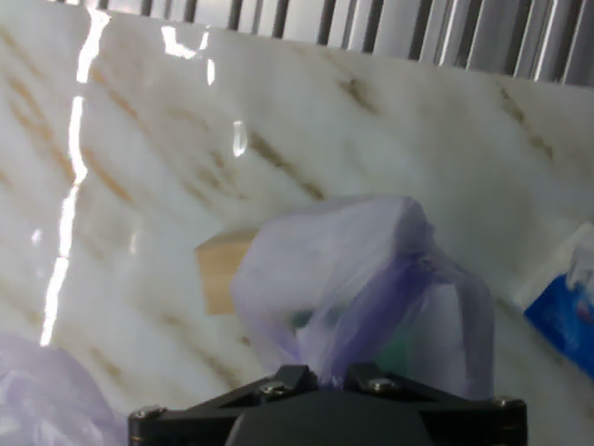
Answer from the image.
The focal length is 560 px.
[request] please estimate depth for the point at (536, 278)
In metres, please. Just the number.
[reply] 0.469
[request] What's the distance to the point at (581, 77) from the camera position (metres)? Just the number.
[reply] 0.444
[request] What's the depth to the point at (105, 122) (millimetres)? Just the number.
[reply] 527
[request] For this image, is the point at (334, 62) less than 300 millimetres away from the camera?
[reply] No.
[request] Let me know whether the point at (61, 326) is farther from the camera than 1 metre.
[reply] No.
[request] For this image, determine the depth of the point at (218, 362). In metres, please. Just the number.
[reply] 0.543
